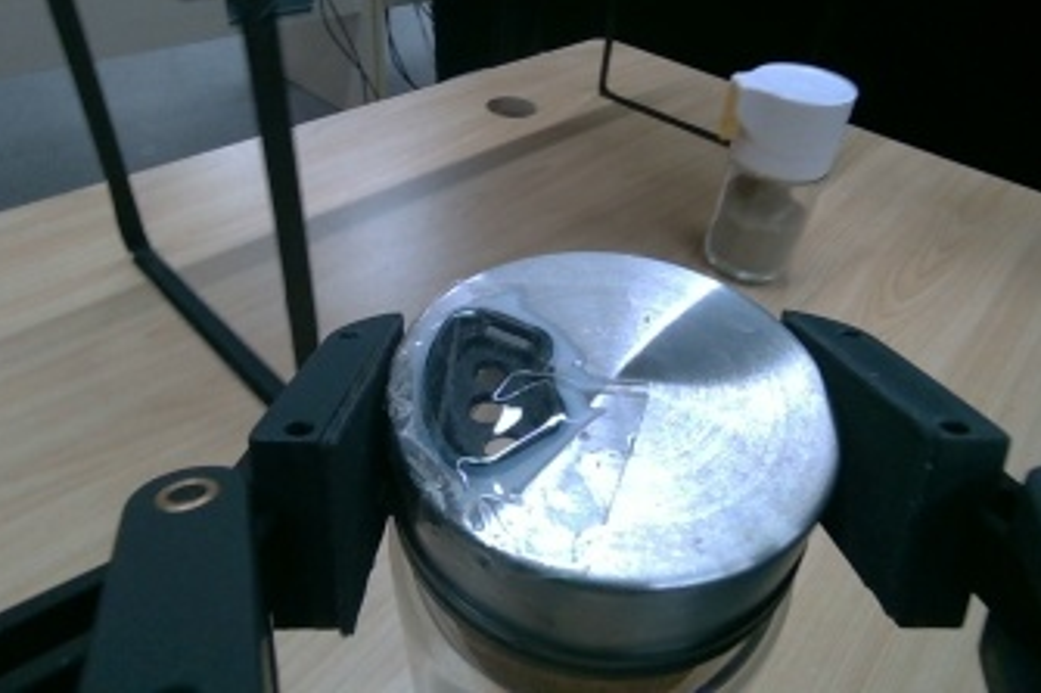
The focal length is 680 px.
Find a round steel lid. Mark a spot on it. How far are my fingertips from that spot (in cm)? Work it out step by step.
Where the fingertips would meet: at (581, 359), depth: about 11.2 cm
Round steel lid: at (613, 421), depth: about 8.1 cm
Ahead = object depth - fingertip depth = 8.1 - 11.2 = -3.1 cm
Right of the fingertips: about 0.1 cm
Down from the fingertips: about 0.6 cm
Straight-line distance = sqrt(ahead^2 + right^2 + down^2) = sqrt((-3.1)^2 + 0.1^2 + 0.6^2) = 3.2 cm
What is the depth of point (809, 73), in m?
0.491
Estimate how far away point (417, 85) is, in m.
2.136
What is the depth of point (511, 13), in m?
1.641
